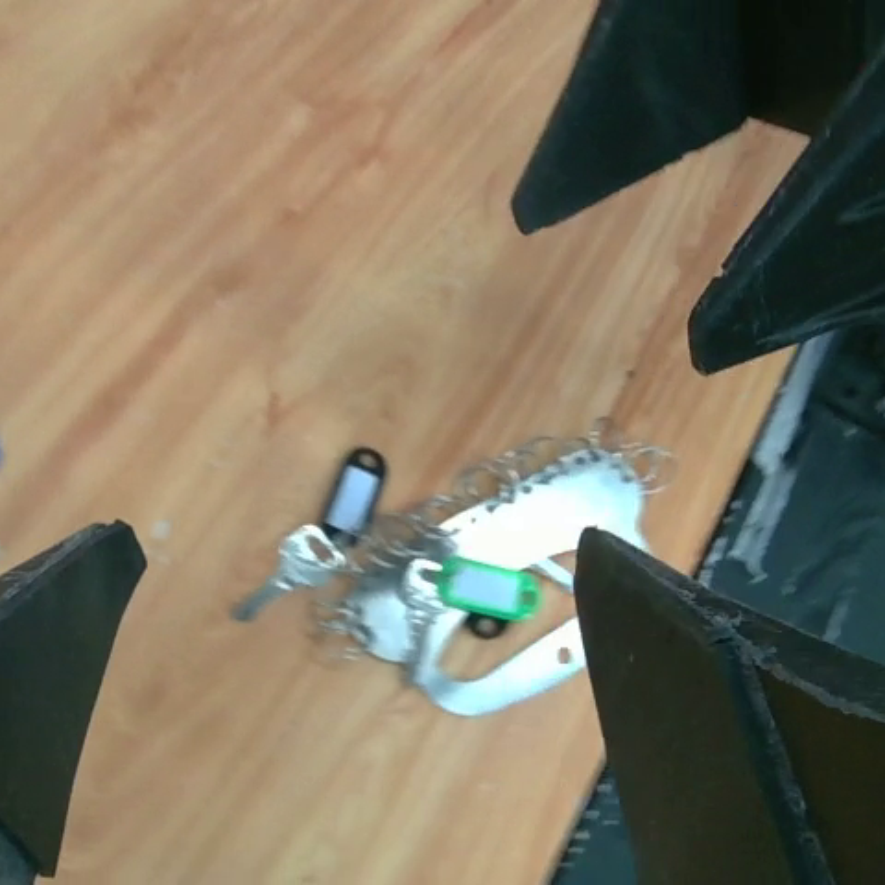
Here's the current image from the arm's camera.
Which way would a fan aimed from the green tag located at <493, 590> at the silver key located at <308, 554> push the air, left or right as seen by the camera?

left

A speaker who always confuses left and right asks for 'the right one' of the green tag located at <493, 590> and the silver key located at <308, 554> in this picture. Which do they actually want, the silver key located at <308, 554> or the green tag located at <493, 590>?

the silver key

